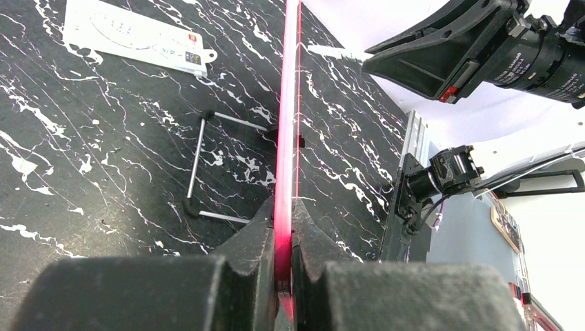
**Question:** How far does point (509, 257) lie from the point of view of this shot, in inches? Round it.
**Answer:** 34

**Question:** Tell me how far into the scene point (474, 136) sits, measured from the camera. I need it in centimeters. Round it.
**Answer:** 84

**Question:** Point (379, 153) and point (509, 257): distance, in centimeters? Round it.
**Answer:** 57

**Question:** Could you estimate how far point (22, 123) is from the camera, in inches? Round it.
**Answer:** 11

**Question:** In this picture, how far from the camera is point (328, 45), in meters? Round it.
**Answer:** 0.72

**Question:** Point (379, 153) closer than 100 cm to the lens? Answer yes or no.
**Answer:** Yes.

